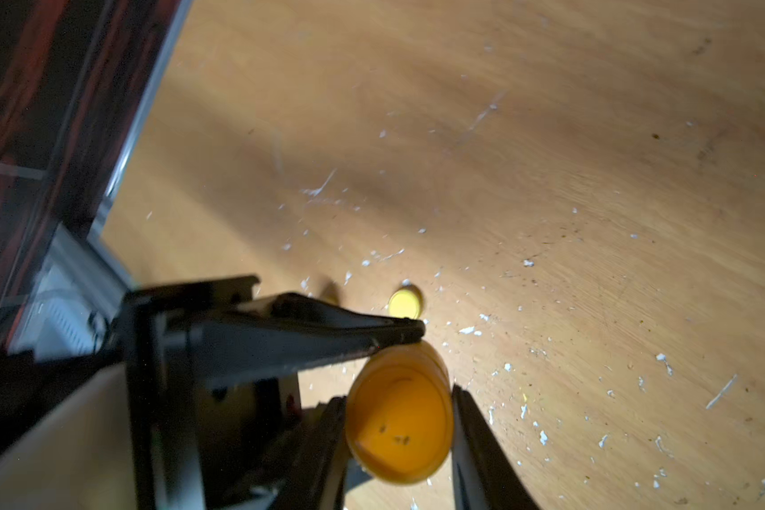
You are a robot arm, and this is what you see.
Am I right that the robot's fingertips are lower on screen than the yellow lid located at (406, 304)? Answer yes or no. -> Yes
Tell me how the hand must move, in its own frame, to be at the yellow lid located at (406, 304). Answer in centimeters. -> Right 1.5 centimeters / down 10.1 centimeters / forward 18.1 centimeters
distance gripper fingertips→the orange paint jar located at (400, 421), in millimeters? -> 12 millimeters
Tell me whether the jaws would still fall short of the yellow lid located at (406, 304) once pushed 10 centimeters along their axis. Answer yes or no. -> Yes
